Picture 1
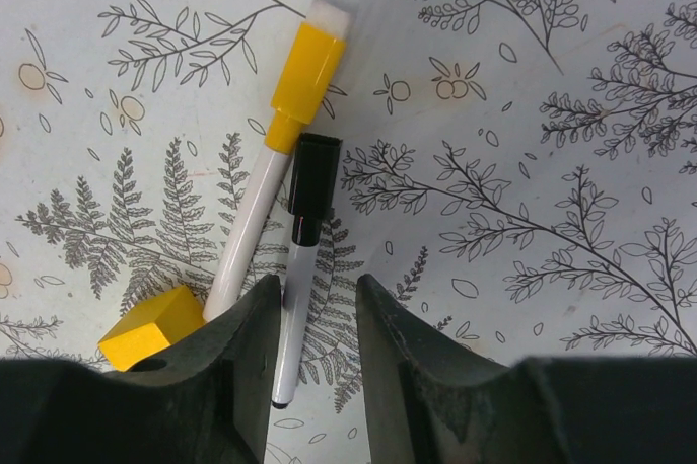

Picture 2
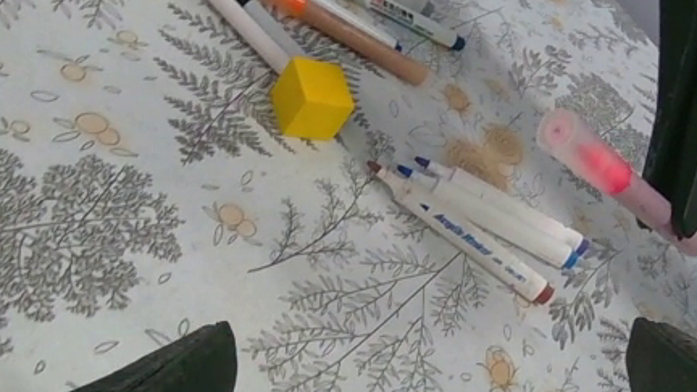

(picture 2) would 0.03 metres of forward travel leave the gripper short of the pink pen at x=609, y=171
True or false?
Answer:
True.
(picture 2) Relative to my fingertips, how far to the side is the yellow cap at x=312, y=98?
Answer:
Left by 0.053 metres.
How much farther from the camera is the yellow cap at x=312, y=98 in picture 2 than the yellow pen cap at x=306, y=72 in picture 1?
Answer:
0.179 metres.
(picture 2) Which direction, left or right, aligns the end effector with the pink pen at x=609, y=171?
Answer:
Right.
